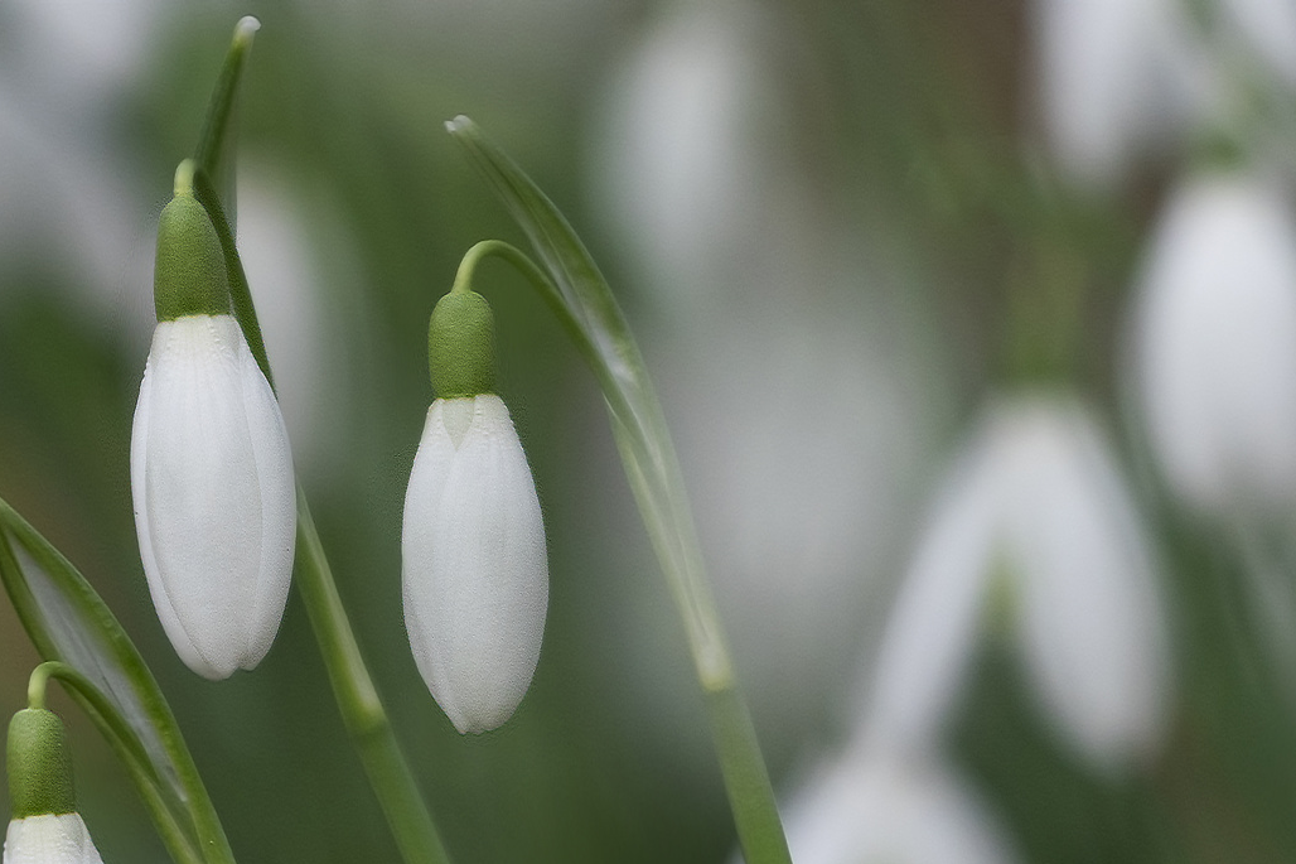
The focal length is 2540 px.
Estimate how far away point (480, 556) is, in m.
0.135
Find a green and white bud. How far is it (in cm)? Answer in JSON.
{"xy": [207, 461], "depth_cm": 13.3}
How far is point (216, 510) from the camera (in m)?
0.133
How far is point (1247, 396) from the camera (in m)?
0.196
